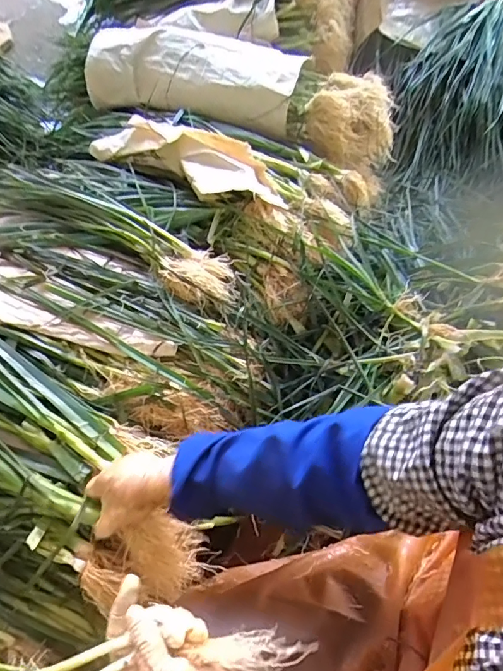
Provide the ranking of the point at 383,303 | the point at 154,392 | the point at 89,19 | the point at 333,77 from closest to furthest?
the point at 154,392 → the point at 383,303 → the point at 333,77 → the point at 89,19

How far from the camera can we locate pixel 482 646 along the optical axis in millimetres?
268

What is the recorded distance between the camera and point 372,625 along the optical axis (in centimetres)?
45.2

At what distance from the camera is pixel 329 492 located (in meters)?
0.43

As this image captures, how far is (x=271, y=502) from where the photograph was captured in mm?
456

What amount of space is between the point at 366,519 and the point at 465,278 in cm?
57.0

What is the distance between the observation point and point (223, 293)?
2.515 feet

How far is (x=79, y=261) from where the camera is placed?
30.74 inches

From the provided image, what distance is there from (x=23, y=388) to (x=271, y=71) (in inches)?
33.59

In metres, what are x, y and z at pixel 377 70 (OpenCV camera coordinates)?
(0.346, -0.726, 1.229)

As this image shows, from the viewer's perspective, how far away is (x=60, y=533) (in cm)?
56.5

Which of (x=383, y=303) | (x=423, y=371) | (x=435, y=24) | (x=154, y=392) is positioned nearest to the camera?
(x=154, y=392)

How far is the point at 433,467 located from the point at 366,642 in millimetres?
238

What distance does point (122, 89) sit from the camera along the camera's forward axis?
115.1 centimetres

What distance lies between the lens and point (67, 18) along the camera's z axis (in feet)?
5.25

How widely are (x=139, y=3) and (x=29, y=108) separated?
1.456 ft

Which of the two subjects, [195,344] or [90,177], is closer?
[195,344]

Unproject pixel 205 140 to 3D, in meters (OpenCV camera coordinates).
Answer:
(-0.095, -0.402, 0.928)

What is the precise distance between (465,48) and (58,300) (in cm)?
138.0

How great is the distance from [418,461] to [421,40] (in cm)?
137.5

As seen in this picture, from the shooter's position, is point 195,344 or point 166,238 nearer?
point 195,344

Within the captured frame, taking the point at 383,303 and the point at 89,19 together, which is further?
the point at 89,19

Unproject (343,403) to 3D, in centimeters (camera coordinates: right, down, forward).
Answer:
(15.3, 11.3, 74.5)
